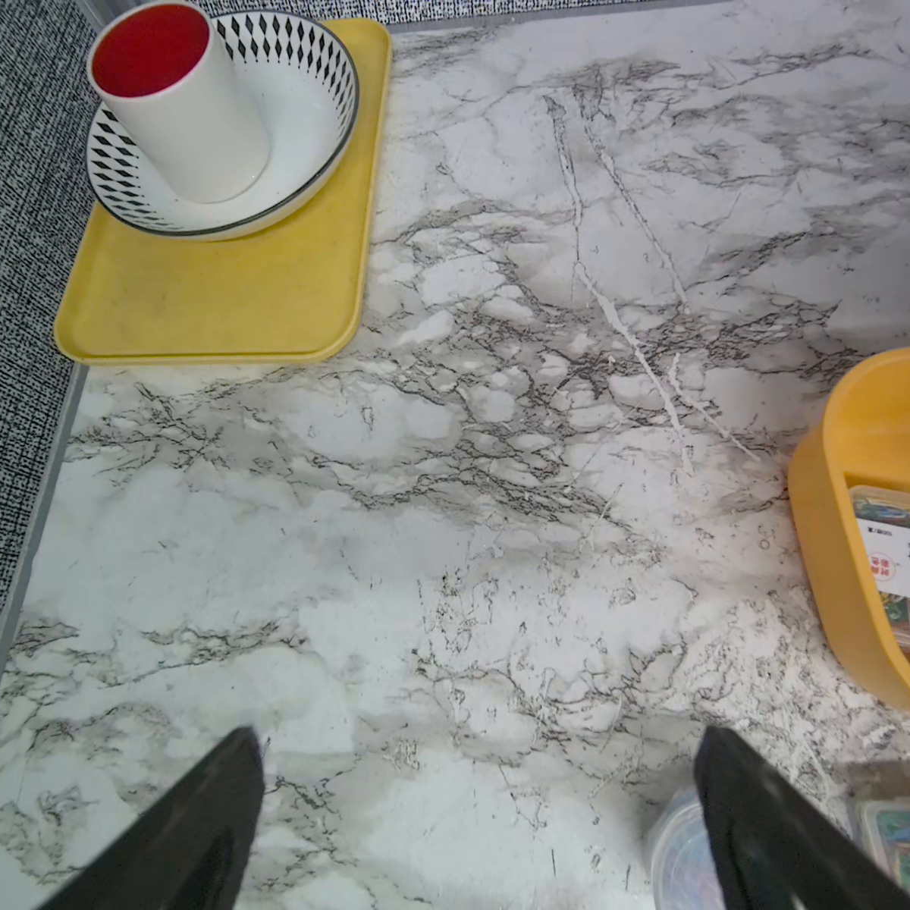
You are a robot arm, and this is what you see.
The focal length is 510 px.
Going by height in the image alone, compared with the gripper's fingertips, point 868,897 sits lower.
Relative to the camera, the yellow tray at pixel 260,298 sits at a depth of 13.9 inches.
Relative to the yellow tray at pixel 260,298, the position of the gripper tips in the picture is lower.
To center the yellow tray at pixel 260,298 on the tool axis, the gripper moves 5.8 inches to the left and 1.0 inches up.
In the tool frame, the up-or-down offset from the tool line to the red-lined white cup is 6.0 inches up.
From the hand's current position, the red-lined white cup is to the left.
